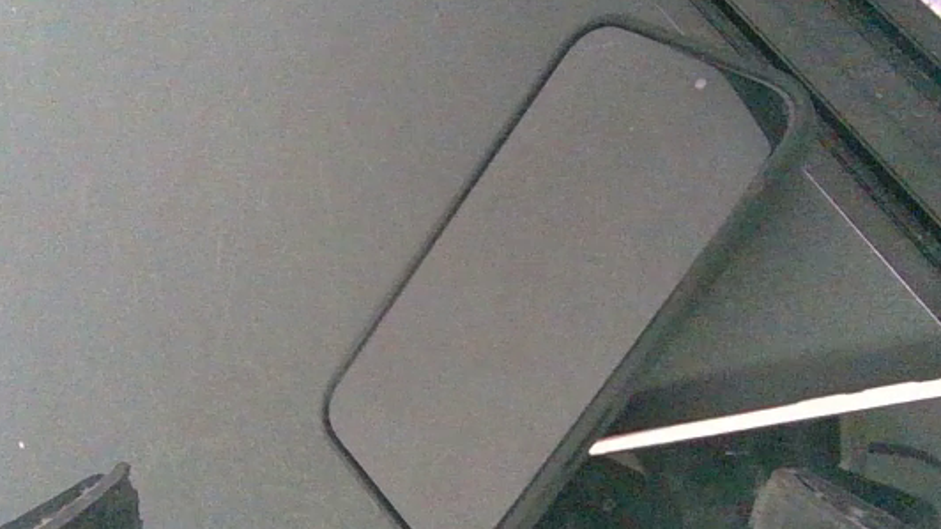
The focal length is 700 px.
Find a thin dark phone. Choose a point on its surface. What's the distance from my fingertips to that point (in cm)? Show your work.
Where the fingertips would meet: pixel (448, 510), depth ≈ 9.6 cm
Thin dark phone: pixel (496, 363), depth ≈ 19.2 cm
Forward = object depth - fingertip depth = 19.2 - 9.6 = 9.6 cm
Right of the fingertips ≈ 1.6 cm
Down from the fingertips ≈ -0.7 cm
Total distance = √(forward² + right² + down²) = √(9.6² + 1.6² + (-0.7)²) = 9.8 cm
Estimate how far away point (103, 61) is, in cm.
30.6
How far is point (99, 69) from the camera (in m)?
0.306
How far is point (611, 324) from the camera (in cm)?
17.8
